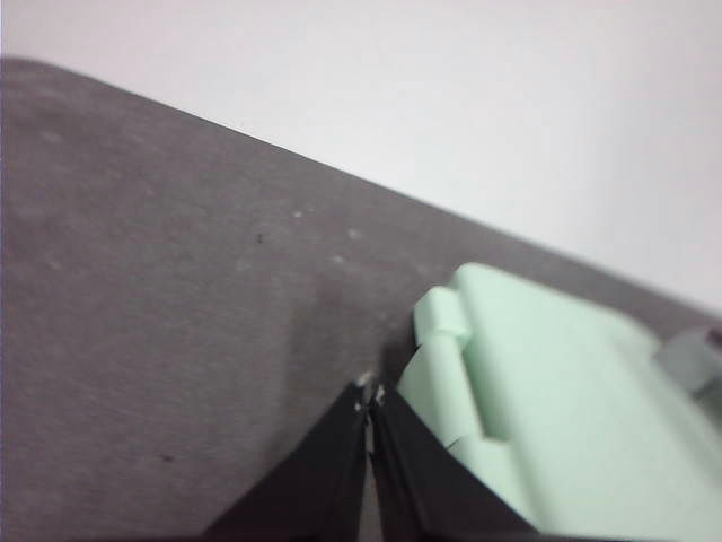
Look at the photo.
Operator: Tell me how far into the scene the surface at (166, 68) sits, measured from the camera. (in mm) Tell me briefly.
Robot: The depth of the surface at (166, 68) is 643 millimetres.
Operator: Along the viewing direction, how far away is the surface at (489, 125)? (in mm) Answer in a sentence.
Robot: In camera coordinates, the surface at (489, 125) has a depth of 689 millimetres.
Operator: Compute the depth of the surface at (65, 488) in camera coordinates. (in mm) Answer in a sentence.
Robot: From where the picture was taken, the surface at (65, 488) is about 215 millimetres away.
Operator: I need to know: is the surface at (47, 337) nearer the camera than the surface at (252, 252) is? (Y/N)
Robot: Y
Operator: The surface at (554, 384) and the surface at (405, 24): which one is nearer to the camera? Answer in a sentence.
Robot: Of the two, the surface at (554, 384) and the surface at (405, 24), the one nearest the camera is the surface at (554, 384).
